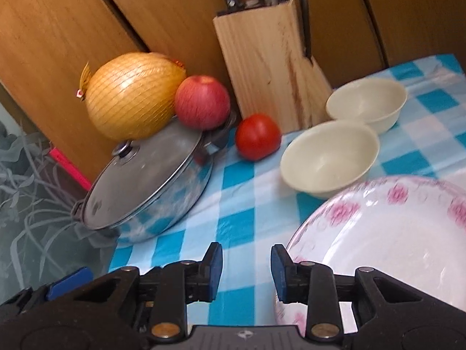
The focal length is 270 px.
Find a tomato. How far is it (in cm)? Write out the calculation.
Pixel: (257, 138)
Endpoints: (236, 147), (277, 126)
Apparent span = √((277 - 236)² + (147 - 126)²) = 46 px
True span ≈ 6.7 cm
Depth = focal length × true span / apparent span = 270 × 6.7 / 46 = 39.3 cm
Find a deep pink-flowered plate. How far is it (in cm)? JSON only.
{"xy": [421, 230], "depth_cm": 19.6}
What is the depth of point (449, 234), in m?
0.17
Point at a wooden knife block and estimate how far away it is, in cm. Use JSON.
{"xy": [275, 82], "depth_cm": 36.7}
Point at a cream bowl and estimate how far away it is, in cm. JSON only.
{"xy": [334, 155], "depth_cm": 32.4}
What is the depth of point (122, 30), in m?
0.39
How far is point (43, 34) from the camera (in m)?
0.37
